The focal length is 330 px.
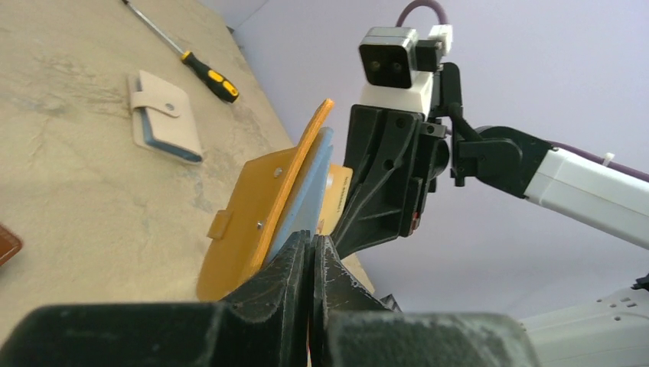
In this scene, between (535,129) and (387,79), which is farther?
(535,129)

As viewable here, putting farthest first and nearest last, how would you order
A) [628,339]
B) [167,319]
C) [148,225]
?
[148,225] → [628,339] → [167,319]

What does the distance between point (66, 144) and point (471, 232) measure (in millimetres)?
641

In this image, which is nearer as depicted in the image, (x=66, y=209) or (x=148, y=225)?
(x=66, y=209)

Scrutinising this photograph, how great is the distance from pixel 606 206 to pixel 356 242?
240mm

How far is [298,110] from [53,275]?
1.998 feet

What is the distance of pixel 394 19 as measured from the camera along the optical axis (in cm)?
68.4

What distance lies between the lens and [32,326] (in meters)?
0.03

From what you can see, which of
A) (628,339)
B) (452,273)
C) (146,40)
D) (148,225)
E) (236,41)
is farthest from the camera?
(236,41)

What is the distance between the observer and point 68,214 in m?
0.24

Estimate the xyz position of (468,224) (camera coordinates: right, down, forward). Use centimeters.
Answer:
(27.7, 7.8, 65.2)

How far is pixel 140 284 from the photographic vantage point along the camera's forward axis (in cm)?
26.3

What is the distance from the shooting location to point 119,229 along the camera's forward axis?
10.69 inches

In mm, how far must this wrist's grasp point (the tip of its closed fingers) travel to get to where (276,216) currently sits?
22

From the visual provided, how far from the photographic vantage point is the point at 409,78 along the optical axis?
0.25 metres

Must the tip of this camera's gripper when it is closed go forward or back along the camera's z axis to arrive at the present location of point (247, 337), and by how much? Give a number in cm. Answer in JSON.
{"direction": "back", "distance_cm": 10.6}

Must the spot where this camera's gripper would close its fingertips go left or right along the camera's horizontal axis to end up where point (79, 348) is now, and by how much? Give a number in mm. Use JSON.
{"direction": "left", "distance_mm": 16}

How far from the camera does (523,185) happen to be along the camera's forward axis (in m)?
0.30

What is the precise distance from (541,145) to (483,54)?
410 mm

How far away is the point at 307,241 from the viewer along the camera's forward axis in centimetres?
12.7

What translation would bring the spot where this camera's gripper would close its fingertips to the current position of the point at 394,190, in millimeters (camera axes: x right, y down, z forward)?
(59, -20, 111)

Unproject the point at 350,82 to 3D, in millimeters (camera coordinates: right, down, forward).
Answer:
(49, -223, 722)

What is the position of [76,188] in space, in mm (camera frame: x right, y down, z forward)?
(-200, 3, 260)

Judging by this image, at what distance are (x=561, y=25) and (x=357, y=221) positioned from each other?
0.61 m

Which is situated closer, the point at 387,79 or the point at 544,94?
the point at 387,79

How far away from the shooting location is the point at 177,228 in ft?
1.07

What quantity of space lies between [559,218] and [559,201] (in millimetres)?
356
